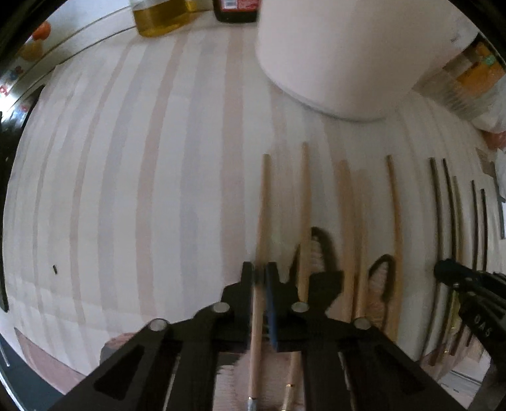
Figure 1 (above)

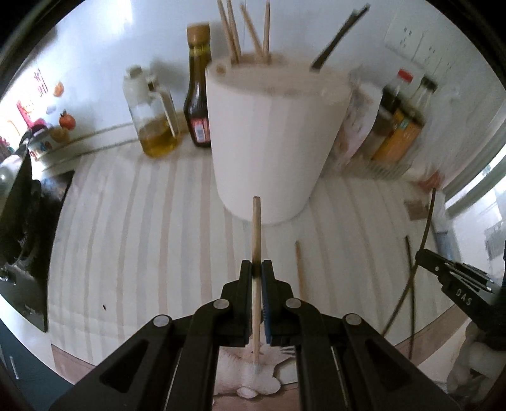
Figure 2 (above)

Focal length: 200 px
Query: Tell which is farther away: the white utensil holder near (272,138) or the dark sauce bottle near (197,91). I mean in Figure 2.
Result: The dark sauce bottle.
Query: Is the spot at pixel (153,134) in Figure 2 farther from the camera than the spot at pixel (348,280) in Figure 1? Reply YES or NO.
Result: YES.
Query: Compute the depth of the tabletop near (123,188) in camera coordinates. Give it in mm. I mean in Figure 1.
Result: About 127 mm.
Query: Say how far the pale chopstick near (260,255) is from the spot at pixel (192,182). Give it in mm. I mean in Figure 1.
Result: About 65 mm.
